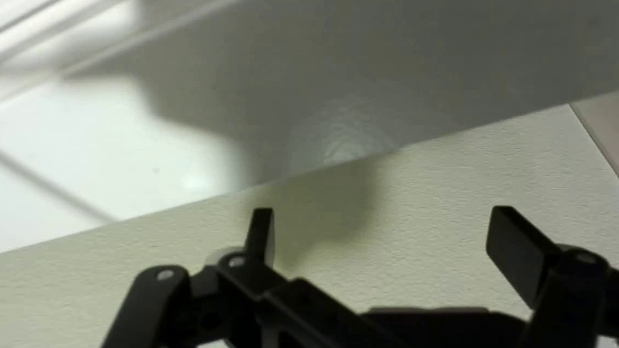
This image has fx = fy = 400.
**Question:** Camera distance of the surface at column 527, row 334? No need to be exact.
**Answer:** 0.08 metres from the camera.

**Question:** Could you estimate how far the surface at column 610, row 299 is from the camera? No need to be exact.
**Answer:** Depth: 0.11 metres.

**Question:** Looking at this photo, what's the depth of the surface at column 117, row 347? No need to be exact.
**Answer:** The camera is 0.08 metres from the surface at column 117, row 347.

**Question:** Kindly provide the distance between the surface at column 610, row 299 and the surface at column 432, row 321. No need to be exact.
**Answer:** They're about 0.06 metres apart.

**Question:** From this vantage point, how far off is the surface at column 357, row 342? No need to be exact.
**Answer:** 0.08 metres.

